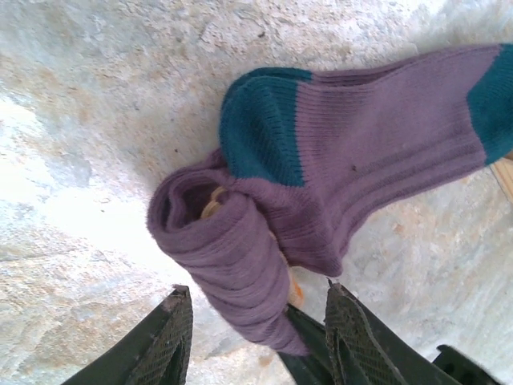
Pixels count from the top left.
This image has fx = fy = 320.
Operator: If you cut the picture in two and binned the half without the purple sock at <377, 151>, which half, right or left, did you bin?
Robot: left
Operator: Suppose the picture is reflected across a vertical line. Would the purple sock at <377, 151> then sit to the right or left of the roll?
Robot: left
